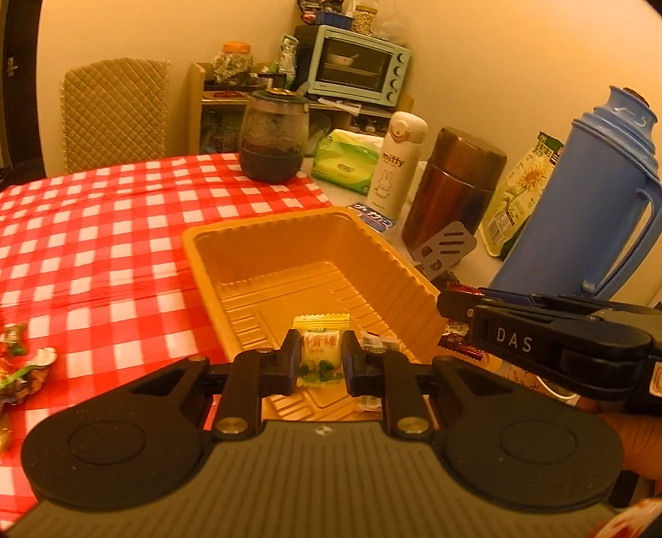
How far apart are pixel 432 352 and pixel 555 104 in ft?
2.903

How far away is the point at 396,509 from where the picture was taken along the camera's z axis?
3.7 centimetres

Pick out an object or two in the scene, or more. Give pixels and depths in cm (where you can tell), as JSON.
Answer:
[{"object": "lidded glass jar", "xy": [274, 139]}, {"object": "bench", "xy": [104, 232], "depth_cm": 35.6}, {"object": "brown flask", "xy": [453, 190], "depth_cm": 39.5}, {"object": "orange tray", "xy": [315, 244], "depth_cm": 38.6}, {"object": "yellow-and-white wrapped candy", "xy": [321, 352], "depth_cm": 13.7}, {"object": "blue thermos", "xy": [579, 199], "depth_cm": 22.5}]

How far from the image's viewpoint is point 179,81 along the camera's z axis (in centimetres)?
104.3

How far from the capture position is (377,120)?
1.266m

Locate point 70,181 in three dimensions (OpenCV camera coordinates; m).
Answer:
(-0.491, -0.155, 0.437)

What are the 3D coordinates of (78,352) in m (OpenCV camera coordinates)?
(-0.235, 0.088, 0.219)

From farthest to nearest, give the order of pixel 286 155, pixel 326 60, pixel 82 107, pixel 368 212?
1. pixel 326 60
2. pixel 82 107
3. pixel 286 155
4. pixel 368 212

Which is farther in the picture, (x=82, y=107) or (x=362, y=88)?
(x=362, y=88)

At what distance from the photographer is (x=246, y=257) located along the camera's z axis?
0.336 metres

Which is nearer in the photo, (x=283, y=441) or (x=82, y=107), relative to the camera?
(x=283, y=441)

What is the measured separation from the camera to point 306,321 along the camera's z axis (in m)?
0.151

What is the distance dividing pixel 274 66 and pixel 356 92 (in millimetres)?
374

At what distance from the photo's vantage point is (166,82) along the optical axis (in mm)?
877

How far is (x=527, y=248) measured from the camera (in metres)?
0.298

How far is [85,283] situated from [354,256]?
1.088ft

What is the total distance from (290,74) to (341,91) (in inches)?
8.65

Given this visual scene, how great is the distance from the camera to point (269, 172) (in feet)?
1.733
